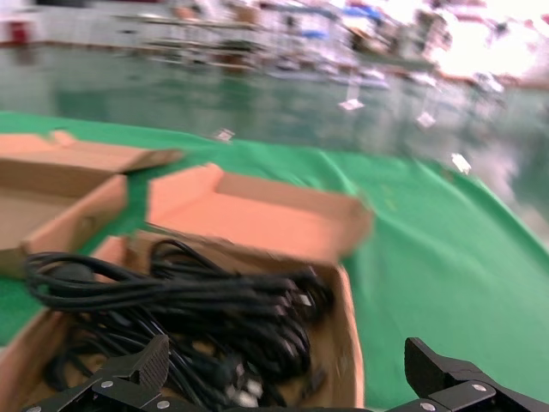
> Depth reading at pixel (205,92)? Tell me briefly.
Depth: 3.714 m.
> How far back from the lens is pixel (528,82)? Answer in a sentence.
It's roughly 3.859 m from the lens.
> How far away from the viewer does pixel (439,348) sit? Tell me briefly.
Depth: 0.328 m.
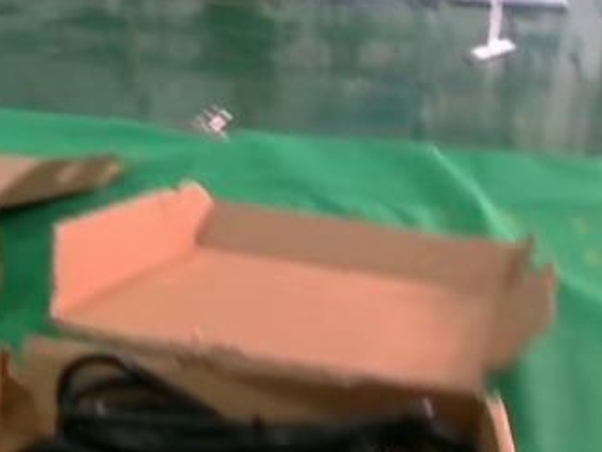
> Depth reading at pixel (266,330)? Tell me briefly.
Depth: 0.480 m.
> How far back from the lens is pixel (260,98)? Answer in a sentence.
It's roughly 3.124 m from the lens.
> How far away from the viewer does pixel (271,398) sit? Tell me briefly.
Depth: 0.367 m.
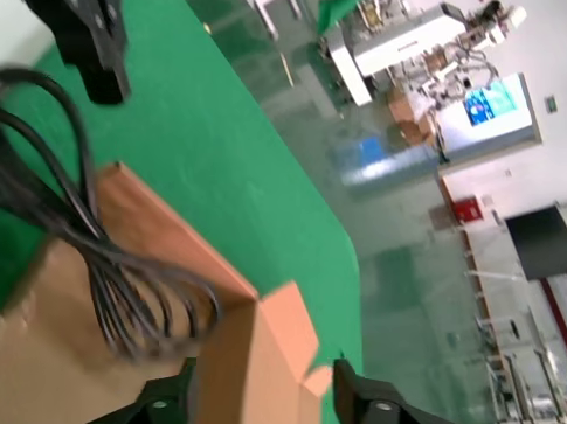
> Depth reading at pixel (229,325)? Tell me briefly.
Depth: 0.447 m.
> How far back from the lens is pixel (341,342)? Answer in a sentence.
It's roughly 0.817 m from the lens.
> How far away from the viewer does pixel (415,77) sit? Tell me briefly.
Depth: 5.071 m.
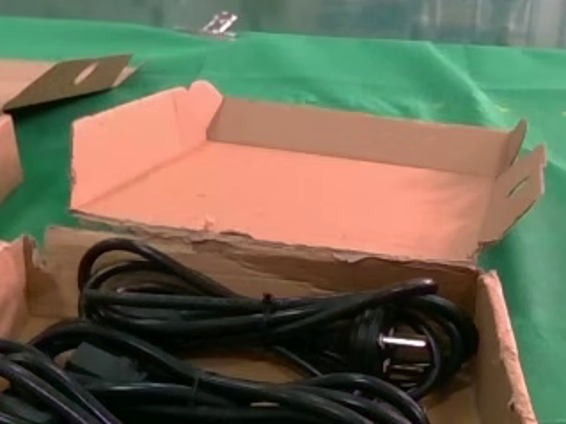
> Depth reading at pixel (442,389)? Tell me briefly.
Depth: 0.343 m.
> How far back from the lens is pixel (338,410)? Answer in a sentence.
It's roughly 0.287 m from the lens.
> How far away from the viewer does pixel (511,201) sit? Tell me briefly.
Depth: 0.424 m.
